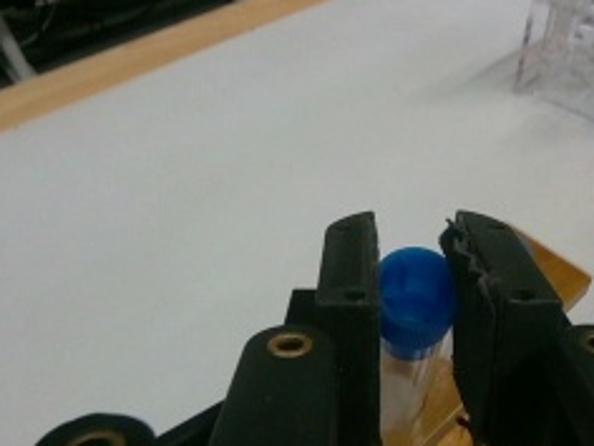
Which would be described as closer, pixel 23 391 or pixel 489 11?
pixel 23 391

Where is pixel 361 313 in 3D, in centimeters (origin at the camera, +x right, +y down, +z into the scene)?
(0.9, 1.2, 7.1)

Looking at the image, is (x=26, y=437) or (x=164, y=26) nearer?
(x=26, y=437)

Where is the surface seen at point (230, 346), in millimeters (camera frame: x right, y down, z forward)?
(-30, 58, 260)

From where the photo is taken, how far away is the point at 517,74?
14.68 inches

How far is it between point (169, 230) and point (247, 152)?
7.8 cm

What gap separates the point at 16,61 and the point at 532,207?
1.642 metres

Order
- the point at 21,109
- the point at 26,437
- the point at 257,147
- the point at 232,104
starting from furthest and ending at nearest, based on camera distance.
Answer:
the point at 21,109, the point at 232,104, the point at 257,147, the point at 26,437

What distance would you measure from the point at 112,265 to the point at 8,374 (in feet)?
0.230

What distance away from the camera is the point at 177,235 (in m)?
0.316

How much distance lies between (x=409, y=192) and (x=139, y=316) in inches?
6.39

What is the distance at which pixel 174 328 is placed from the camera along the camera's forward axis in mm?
271

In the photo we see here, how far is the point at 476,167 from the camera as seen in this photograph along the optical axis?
0.331 meters

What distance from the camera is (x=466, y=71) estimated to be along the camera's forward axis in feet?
1.340

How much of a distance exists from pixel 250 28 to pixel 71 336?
348 mm

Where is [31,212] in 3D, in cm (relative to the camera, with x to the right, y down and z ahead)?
(-15.5, -0.5, 34.2)

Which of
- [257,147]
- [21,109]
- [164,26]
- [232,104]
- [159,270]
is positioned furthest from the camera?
[164,26]

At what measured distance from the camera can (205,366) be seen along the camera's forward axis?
25.4 cm

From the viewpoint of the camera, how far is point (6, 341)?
0.278 m

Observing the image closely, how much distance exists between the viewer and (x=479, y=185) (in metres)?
0.319

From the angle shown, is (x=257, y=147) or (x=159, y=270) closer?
(x=159, y=270)

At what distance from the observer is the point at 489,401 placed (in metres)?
0.068

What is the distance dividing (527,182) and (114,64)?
1.196 feet
